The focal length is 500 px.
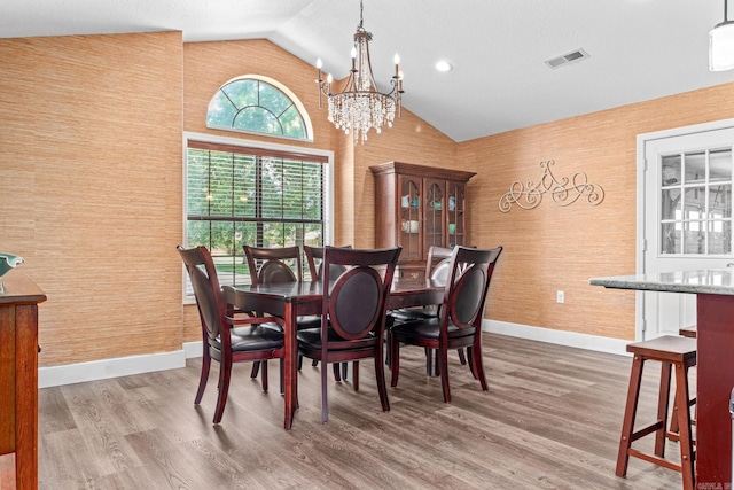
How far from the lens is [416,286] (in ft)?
11.6

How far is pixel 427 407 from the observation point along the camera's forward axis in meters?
3.10

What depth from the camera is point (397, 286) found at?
3.59 metres

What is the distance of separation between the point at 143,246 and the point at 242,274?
44.1 inches

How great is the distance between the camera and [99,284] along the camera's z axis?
12.5 ft

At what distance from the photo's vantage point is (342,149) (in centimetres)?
545

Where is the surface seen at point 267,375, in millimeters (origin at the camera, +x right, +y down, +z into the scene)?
(-734, 968, 3674)

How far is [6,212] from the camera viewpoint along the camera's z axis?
11.4ft

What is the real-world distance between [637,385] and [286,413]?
175 centimetres

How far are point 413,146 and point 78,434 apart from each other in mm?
4355

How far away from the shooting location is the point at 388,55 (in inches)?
186

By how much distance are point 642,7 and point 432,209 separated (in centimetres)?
274

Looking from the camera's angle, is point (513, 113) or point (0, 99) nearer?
point (0, 99)

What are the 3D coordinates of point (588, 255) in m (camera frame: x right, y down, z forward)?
(2.19, 0.10, 4.91)

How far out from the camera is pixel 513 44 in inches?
162

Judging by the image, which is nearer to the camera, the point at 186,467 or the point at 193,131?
the point at 186,467

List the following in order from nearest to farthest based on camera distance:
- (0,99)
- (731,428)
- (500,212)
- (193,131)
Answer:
(731,428) < (0,99) < (193,131) < (500,212)

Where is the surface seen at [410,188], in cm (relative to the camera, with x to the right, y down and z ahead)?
(46, -61, 536)

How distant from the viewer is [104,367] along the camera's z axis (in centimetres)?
381

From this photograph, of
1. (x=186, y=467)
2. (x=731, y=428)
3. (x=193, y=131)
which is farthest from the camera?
(x=193, y=131)

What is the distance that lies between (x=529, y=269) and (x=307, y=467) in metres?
3.88

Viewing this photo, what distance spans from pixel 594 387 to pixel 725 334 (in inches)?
82.0

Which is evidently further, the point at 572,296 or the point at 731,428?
the point at 572,296
